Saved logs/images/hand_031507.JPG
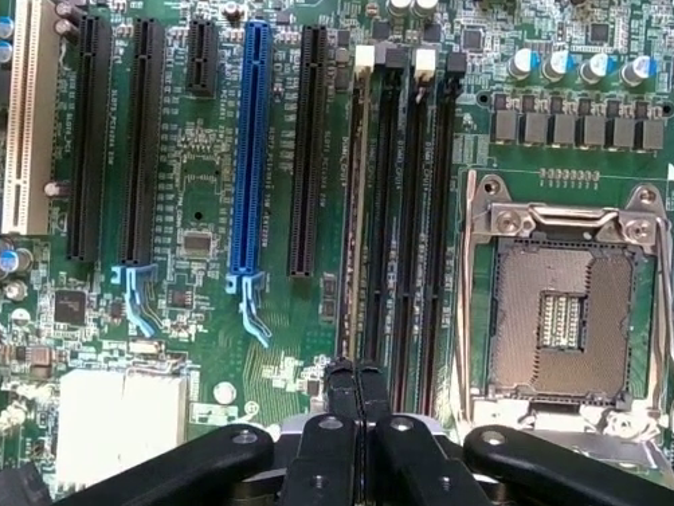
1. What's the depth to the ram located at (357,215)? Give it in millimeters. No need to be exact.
about 191 mm
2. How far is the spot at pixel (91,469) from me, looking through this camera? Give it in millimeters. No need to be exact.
about 188 mm
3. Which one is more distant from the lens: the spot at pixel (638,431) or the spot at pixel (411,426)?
the spot at pixel (638,431)
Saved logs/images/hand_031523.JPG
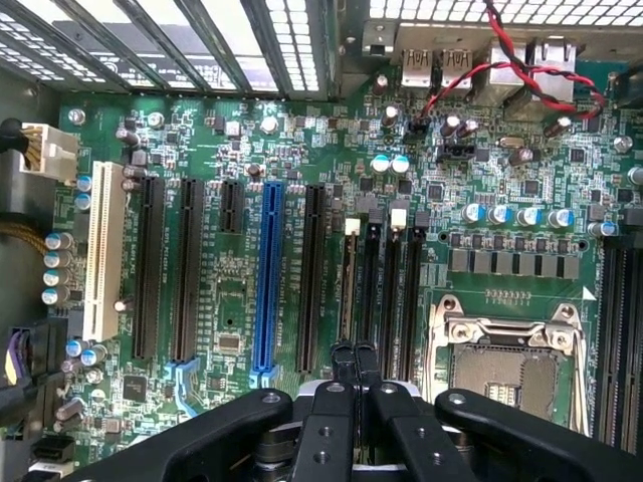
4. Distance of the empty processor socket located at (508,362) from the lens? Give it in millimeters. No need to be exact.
about 187 mm
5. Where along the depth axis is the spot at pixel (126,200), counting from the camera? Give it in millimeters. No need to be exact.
about 197 mm
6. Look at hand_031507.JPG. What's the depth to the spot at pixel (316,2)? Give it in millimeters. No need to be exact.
about 191 mm
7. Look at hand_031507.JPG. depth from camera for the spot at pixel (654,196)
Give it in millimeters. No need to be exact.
about 194 mm
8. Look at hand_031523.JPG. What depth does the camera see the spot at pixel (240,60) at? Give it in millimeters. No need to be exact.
about 161 mm
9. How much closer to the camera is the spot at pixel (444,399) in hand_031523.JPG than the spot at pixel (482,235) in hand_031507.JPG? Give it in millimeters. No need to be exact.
89 mm
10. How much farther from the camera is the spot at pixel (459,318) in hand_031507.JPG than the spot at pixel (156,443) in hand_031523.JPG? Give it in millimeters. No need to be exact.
112 mm
